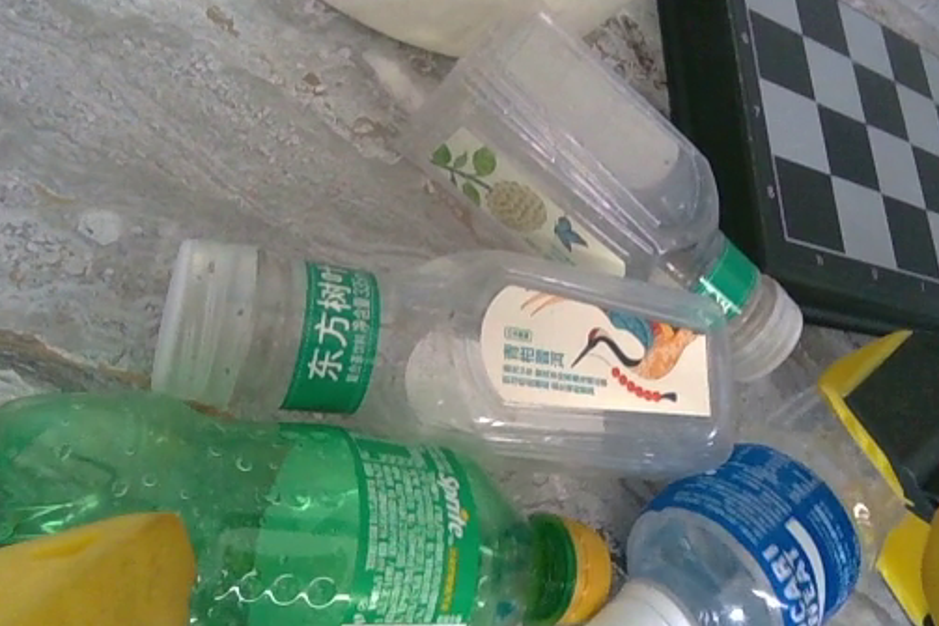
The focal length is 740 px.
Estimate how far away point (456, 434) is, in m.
0.188
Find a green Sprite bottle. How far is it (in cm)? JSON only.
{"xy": [366, 565], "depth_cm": 15.3}
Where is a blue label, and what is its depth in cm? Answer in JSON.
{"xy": [764, 497], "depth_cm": 22.9}
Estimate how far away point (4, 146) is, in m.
0.193
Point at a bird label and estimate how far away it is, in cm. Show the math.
Position in the image: (557, 350)
Edges: (593, 408), (599, 309)
Apparent size = sqrt((599 - 593)**2 + (408 - 309)**2) = 99 px
Physical size ~ 2.8 cm
Depth = focal length * physical size / apparent size = 740 * 2.8 / 99 = 20.9 cm
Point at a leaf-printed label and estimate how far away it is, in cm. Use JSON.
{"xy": [490, 182], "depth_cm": 24.2}
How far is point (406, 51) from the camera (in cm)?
27.8
